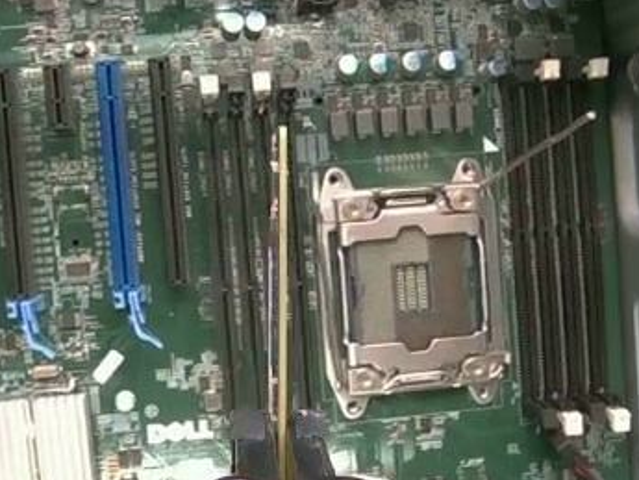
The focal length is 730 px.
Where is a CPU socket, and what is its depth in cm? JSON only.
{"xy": [410, 290], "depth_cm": 30.4}
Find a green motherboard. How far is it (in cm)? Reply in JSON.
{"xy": [102, 104], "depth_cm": 28.9}
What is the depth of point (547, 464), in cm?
31.3
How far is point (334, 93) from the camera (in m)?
0.302
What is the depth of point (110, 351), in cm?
29.8
